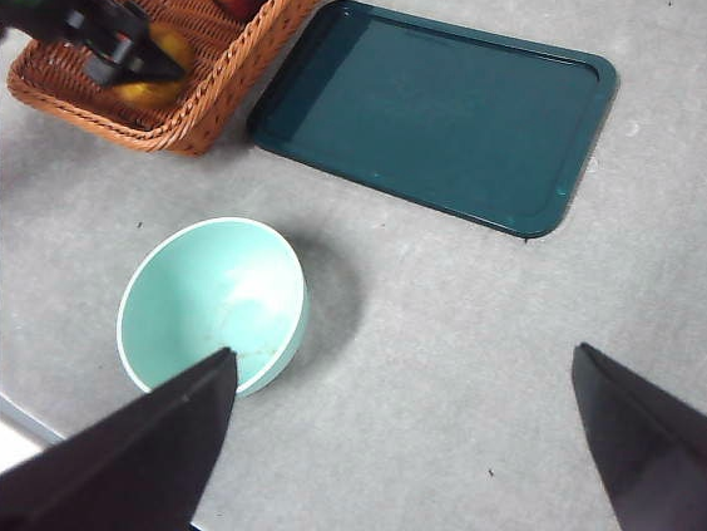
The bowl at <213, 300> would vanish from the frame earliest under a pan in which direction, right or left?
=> right
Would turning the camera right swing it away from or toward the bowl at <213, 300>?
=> away from
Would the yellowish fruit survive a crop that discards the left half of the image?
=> no
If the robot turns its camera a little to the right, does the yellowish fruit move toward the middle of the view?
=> no
